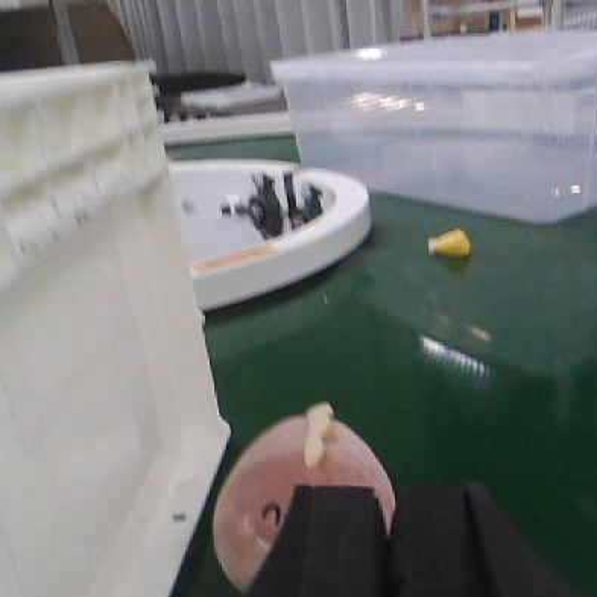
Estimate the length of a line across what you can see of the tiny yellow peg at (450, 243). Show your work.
True size ≈ 4.7 cm
Endpoints: (427, 243), (470, 243)
Size in pixels = 470 − 427 = 43 px
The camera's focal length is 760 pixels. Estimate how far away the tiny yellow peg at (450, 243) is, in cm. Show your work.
Depth = focal length × true size / size in pixels = 760 × 4.7 / 43 = 83.1 cm
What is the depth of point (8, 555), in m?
0.228
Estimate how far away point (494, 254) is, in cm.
78.4
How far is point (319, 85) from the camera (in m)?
1.132
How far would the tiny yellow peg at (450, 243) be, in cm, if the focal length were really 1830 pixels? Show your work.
Depth = focal length × true size / size in pixels = 1830 × 4.7 / 43 = 200.0 cm
